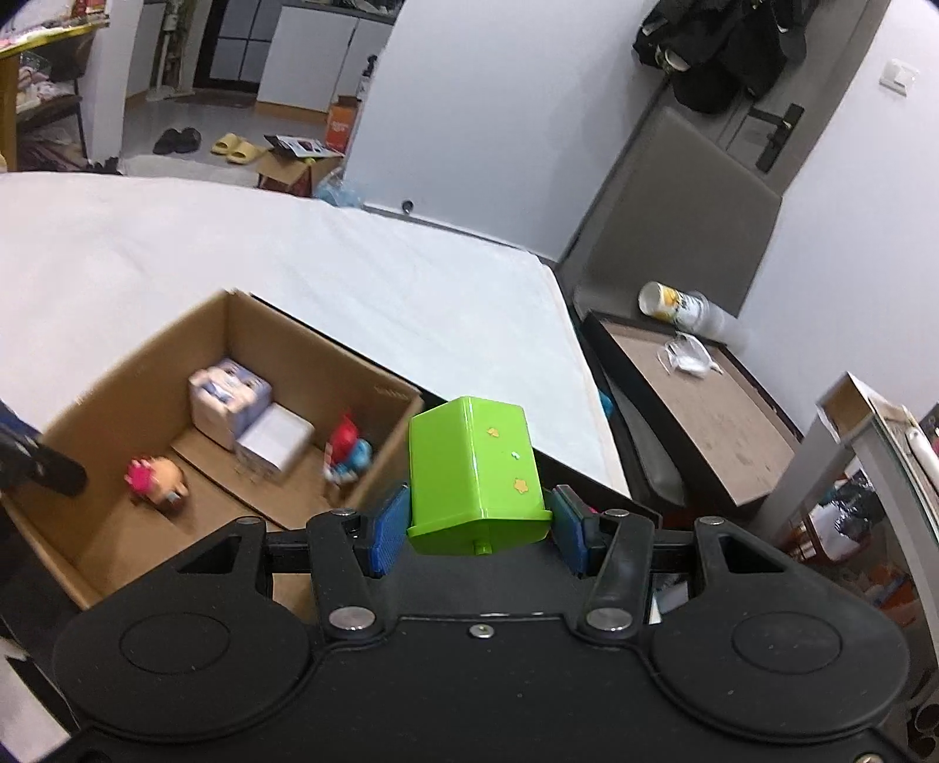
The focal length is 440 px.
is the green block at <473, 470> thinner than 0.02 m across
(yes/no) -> no
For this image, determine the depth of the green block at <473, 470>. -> 13.1 cm
